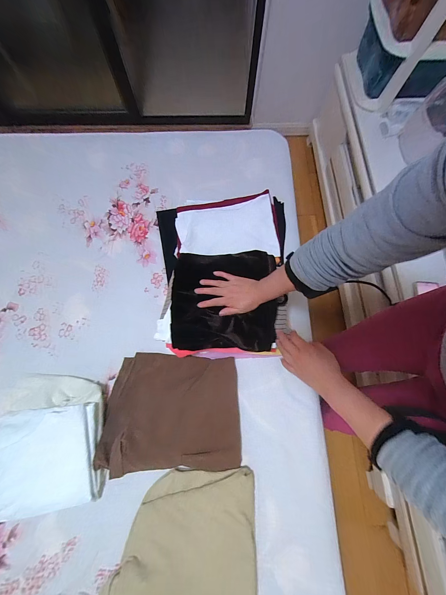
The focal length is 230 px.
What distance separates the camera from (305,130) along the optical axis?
1.457 meters

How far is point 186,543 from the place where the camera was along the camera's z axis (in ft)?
1.807

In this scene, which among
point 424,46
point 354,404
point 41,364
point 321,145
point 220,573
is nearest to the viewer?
point 354,404

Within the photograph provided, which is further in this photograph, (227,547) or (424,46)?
(424,46)

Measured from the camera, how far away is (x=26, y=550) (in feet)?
1.862

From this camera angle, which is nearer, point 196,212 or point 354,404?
point 354,404

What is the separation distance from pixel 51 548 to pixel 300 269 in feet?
2.904

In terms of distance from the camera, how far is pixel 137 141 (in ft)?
2.874

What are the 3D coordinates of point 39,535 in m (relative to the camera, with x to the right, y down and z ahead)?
(-0.450, 0.583, 0.571)

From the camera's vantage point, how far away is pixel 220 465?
59.9 centimetres

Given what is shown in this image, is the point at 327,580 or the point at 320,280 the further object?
the point at 327,580

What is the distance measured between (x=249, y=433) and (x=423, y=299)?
20.49 inches

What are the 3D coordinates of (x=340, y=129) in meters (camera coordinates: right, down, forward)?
(0.693, -0.987, 1.368)

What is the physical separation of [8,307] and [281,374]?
0.860 m

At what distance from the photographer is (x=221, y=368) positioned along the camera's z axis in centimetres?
67.4

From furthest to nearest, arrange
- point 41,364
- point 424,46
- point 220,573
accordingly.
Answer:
1. point 424,46
2. point 41,364
3. point 220,573

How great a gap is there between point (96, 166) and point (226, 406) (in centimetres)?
92.5

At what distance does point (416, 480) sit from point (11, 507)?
80.7 cm

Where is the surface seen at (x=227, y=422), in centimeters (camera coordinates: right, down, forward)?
(1.2, 33.8, 63.0)

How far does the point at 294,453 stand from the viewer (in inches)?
24.50

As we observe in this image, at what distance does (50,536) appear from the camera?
22.58 inches

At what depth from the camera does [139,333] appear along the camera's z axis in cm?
71.8

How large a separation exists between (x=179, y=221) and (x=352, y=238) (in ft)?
1.862
